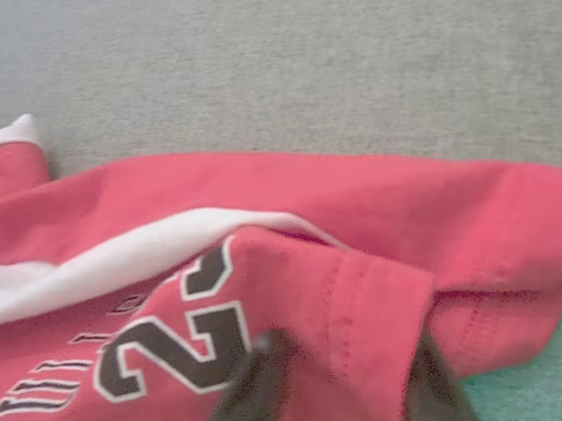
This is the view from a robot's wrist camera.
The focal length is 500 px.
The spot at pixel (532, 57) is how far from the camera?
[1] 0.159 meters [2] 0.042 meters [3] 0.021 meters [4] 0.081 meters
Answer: 1
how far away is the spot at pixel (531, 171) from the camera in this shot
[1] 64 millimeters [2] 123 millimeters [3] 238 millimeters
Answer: 2
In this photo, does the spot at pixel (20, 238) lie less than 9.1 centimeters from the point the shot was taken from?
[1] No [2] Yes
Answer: 1
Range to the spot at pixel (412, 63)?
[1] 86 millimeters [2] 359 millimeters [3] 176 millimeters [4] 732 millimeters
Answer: 3
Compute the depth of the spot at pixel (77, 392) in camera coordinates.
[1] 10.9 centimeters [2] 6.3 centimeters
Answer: 1
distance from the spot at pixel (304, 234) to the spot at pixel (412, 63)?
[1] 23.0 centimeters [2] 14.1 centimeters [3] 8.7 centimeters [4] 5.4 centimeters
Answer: 3
